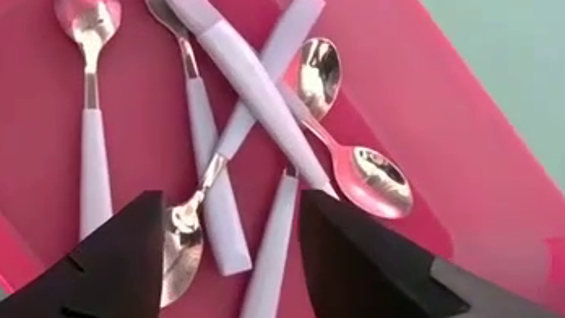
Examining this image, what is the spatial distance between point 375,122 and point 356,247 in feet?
0.659

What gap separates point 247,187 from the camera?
246 mm

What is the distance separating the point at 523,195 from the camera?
25.2 cm

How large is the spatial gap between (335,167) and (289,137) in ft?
0.090

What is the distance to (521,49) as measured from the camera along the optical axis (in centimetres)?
33.7

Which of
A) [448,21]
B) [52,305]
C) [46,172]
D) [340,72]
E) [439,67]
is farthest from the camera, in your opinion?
[448,21]

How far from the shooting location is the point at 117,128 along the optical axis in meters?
0.224

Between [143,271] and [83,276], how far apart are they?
0.011 metres

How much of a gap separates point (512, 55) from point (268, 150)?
171 millimetres

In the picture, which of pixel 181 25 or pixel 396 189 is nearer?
pixel 181 25

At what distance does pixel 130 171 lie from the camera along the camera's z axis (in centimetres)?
22.4

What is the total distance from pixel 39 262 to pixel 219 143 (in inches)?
3.58

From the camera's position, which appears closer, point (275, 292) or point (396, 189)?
point (275, 292)

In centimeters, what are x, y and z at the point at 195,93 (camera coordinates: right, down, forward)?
(-3.9, -2.9, 23.5)

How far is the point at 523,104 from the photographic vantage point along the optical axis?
1.090 feet

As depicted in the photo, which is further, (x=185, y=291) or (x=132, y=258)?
(x=185, y=291)

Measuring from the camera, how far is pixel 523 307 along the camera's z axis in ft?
0.233

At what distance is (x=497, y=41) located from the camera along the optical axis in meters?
0.330

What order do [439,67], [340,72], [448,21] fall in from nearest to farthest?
[439,67], [340,72], [448,21]

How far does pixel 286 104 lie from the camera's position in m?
0.255

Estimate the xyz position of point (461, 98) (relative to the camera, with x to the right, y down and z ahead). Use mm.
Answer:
(74, -26, 238)

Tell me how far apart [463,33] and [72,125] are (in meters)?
0.225

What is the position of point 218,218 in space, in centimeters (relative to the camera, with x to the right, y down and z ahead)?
(-2.8, 2.5, 22.8)
